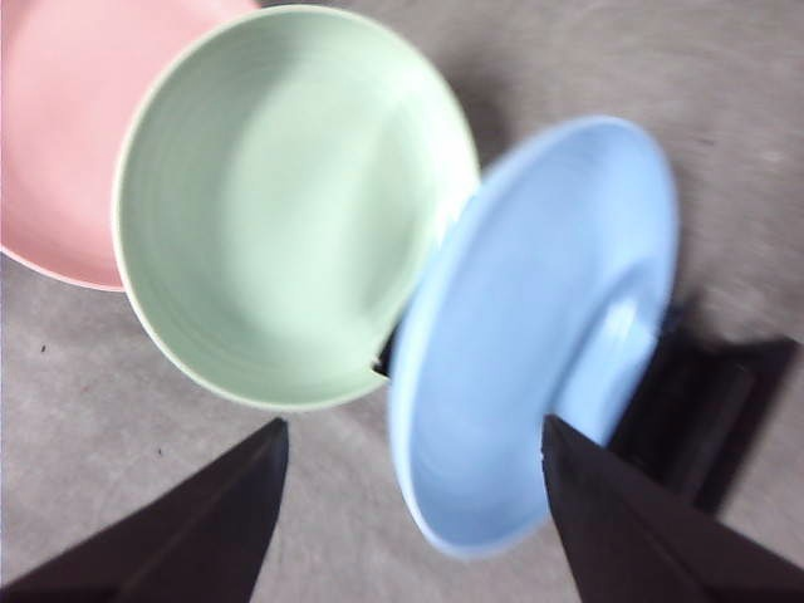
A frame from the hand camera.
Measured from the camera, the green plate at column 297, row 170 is 0.295 m away.
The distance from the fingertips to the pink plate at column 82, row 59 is 0.316 m.
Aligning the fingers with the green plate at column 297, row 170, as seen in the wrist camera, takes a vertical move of 0.028 m up.
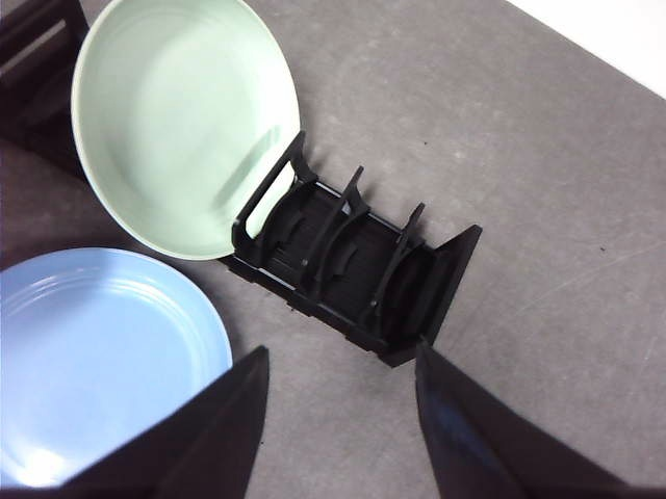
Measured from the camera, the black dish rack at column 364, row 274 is 0.425 m away.
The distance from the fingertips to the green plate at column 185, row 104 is 0.297 m.
